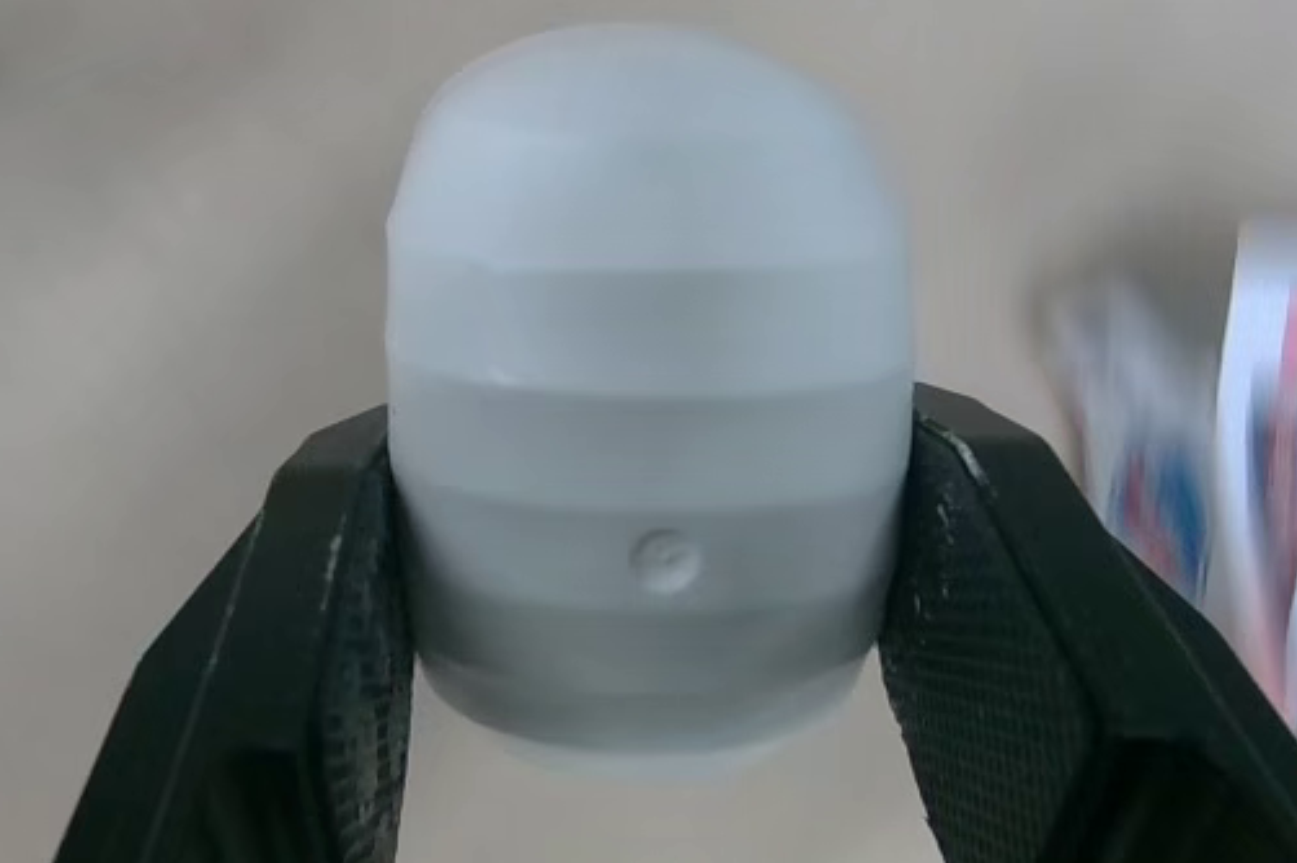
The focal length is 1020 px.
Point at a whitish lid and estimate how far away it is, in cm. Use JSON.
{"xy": [642, 450], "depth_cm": 7.2}
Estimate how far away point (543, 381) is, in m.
0.072
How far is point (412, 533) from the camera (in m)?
0.080
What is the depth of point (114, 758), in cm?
6.1
